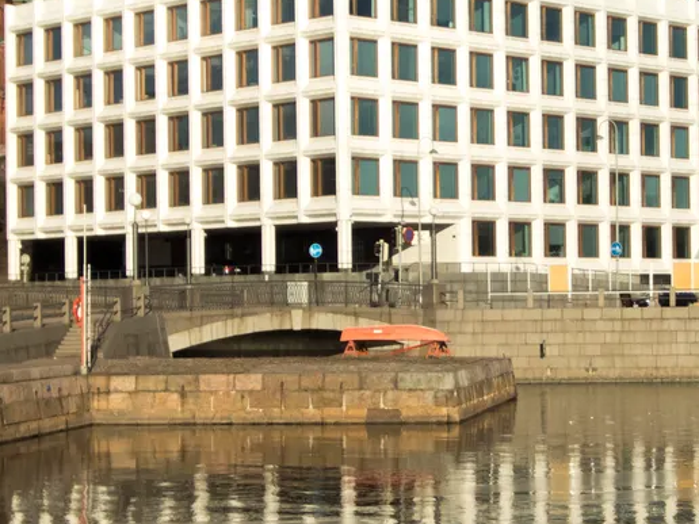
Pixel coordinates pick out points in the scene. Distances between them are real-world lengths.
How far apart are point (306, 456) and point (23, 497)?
8.89 m

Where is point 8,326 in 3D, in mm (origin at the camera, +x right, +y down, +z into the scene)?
(-10220, 1943, 52621)

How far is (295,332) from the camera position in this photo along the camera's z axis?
261ft

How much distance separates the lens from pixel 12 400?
4457 cm

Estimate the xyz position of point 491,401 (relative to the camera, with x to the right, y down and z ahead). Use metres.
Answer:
(4.57, 4.50, 55.69)

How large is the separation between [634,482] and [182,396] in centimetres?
1649

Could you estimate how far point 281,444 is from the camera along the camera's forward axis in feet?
146

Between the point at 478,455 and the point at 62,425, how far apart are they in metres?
12.2

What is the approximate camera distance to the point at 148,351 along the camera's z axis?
196 ft

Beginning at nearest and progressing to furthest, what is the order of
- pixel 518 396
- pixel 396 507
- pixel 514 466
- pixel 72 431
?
1. pixel 396 507
2. pixel 514 466
3. pixel 72 431
4. pixel 518 396

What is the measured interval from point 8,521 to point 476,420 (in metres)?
22.6

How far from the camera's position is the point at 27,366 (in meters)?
48.6

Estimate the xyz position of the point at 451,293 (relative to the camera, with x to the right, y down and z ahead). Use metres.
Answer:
(4.34, 1.32, 73.09)

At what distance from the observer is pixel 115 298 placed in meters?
60.0

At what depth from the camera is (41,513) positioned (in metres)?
32.4

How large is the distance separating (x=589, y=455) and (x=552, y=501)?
8.76 meters

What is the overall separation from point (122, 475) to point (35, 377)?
8.98 meters

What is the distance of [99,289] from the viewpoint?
68.0 m

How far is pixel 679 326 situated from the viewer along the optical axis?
2720 inches

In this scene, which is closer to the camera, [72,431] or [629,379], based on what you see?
[72,431]

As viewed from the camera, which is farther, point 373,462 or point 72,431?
point 72,431

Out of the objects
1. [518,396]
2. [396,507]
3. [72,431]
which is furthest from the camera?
[518,396]

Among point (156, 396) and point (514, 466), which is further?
point (156, 396)
